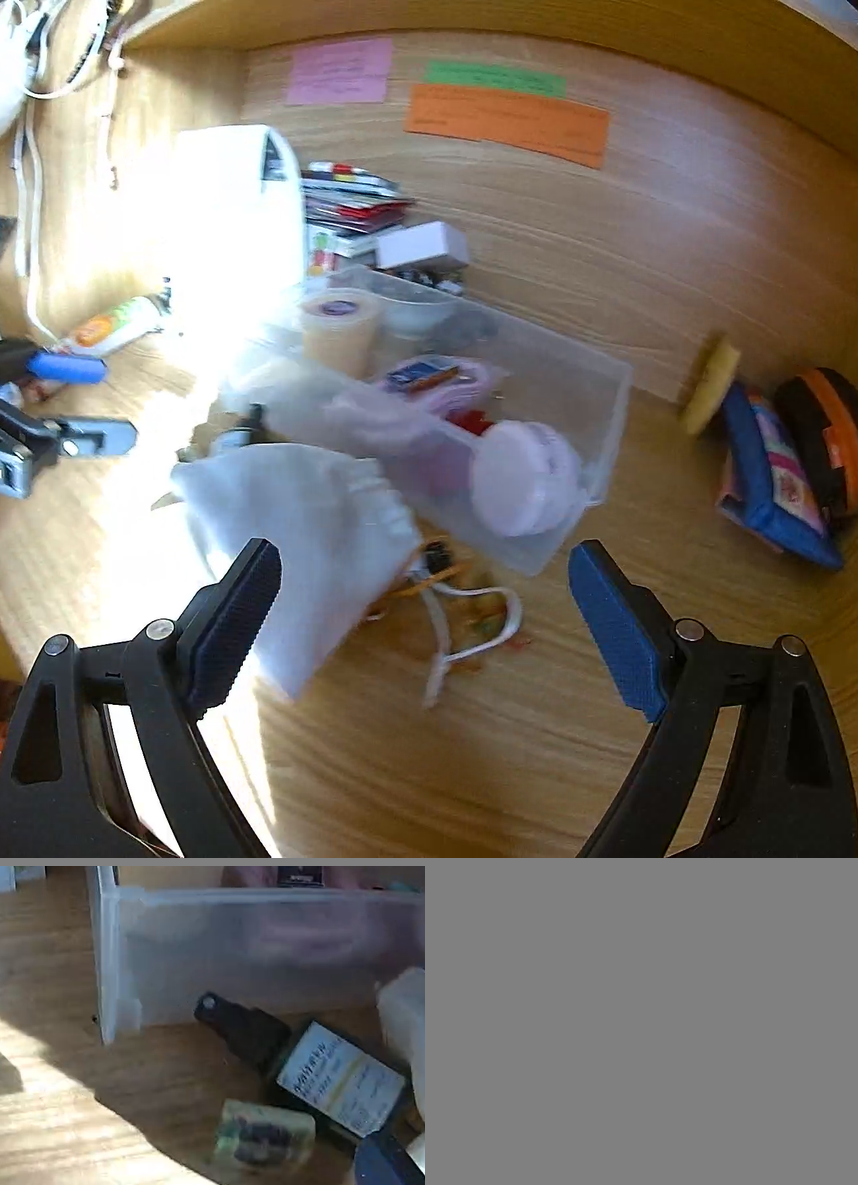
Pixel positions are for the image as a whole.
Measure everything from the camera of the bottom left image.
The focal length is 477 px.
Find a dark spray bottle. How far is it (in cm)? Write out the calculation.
Pixel: (315, 1068)
Edge pixels: (271, 1100), (316, 1021)
Size in the image = √((316 - 271)² + (1100 - 1021)²) = 91 px
Real size ≈ 3.4 cm
Distance = focal length · real size / size in the image = 477 · 3.4 / 91 = 17.8 cm
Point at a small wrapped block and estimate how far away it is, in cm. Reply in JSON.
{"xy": [263, 1135], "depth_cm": 16.0}
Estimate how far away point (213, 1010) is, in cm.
19.3
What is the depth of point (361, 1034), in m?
0.229
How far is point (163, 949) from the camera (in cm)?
18.1
